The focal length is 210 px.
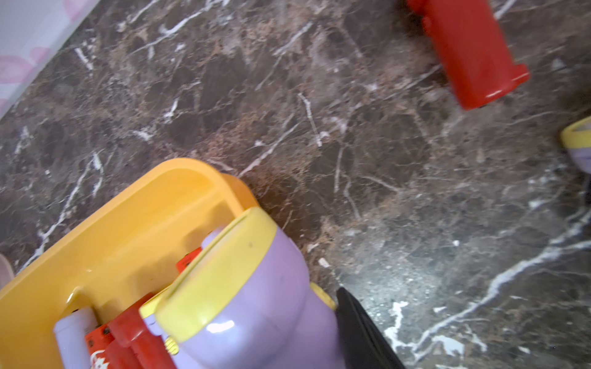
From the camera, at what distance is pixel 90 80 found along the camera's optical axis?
0.247 m

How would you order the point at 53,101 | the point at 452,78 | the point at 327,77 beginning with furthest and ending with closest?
1. the point at 53,101
2. the point at 327,77
3. the point at 452,78

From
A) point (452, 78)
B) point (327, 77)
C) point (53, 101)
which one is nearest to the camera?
point (452, 78)

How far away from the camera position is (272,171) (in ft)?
0.688

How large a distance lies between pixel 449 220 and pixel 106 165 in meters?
0.368

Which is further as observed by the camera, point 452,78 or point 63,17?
point 63,17

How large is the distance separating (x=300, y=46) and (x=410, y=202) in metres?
0.180

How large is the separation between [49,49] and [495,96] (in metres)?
0.469

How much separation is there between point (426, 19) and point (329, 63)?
0.272 ft

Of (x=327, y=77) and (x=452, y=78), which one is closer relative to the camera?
(x=452, y=78)

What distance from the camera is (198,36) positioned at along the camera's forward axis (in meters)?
0.230

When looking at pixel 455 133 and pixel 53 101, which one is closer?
pixel 455 133

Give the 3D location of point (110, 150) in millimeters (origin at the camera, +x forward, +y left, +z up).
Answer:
(240, 211, 37)

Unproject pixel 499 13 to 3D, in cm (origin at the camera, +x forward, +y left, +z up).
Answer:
(18.7, -18.8, 14.5)

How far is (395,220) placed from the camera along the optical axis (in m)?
0.195

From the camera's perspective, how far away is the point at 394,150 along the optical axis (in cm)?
19.7

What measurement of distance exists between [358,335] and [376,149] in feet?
0.538

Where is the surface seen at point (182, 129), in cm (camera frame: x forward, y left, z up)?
(22.7, 12.0, 5.6)

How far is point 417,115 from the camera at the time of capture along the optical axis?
0.640 ft

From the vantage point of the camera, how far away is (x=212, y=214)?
208 millimetres

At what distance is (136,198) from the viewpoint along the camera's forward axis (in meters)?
0.164

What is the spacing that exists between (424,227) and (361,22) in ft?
0.638

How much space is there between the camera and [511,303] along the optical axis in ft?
0.608
